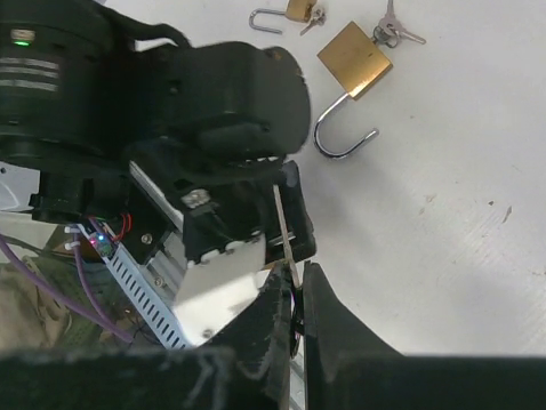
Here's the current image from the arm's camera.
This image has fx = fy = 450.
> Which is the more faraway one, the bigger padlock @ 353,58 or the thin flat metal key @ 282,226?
the bigger padlock
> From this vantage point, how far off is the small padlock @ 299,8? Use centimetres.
around 48 cm
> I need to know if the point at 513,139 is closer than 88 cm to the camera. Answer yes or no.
yes
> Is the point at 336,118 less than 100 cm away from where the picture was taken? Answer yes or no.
yes
